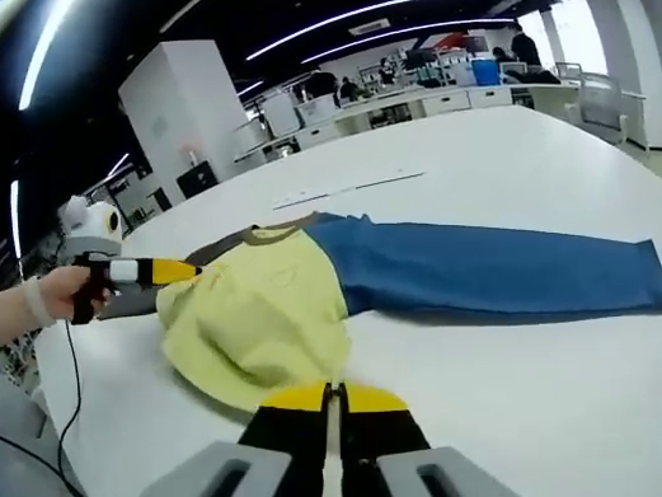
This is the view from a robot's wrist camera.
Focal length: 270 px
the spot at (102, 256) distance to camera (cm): 22.0
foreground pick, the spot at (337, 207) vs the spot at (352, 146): spot at (337, 207)
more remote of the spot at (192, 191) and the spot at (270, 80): spot at (270, 80)
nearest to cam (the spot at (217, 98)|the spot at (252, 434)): spot at (252, 434)
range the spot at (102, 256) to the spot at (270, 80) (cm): 603.2
